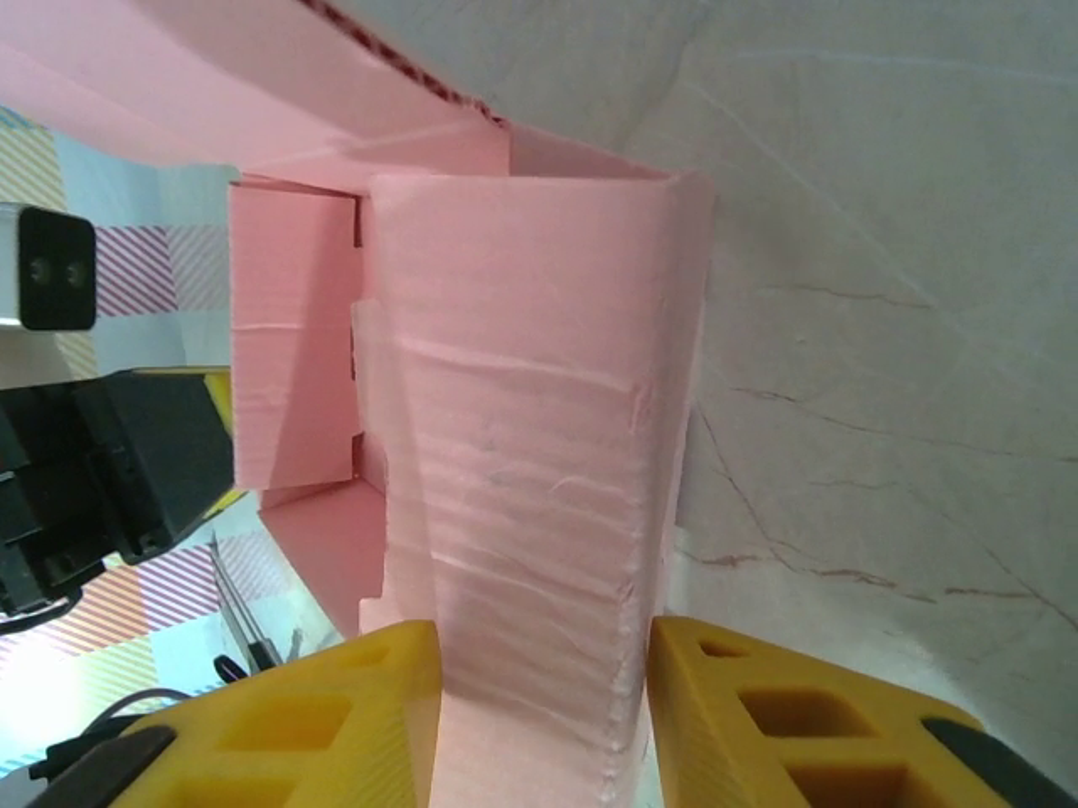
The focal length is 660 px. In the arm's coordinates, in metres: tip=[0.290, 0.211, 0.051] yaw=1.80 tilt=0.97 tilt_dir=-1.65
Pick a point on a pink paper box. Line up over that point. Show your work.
Pink paper box: at (469, 287)
Going straight down, the gripper lands at: (541, 655)
Error right in the picture ≈ -0.006 m
Error up in the picture ≈ 0.051 m
Picture right, in the arm's axes = (cos(yaw), sin(yaw)) = (cos(1.80), sin(1.80)) = (-0.227, 0.974)
Picture up, in the arm's axes = (-sin(yaw), cos(yaw)) = (-0.974, -0.227)
Move = error right × picture right + error up × picture up = -0.006 × (-0.227, 0.974) + 0.051 × (-0.974, -0.227) = (-0.048, -0.017) m
New position = tip + move = (0.290, 0.211) + (-0.048, -0.017) = (0.242, 0.194) m
Length of the move = √((-0.048)² + (-0.017)²) = 0.051 m
Lined up before moving (within 0.02 m)? 0.051 ≥ 0.02, so no
